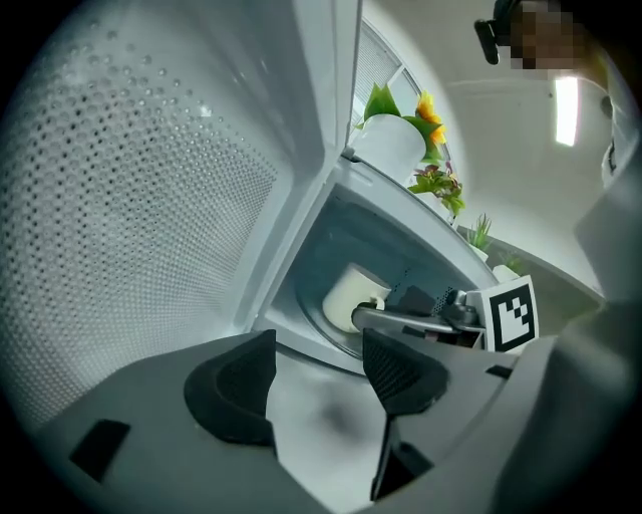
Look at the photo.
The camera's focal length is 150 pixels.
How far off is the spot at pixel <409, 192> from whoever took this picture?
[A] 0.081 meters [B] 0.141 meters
B
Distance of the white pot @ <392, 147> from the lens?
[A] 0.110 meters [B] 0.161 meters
B
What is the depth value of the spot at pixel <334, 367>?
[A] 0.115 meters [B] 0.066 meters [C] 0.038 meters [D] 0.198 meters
D
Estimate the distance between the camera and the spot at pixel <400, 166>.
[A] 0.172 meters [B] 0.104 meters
A
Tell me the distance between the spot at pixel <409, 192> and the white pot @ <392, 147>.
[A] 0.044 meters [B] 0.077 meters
B
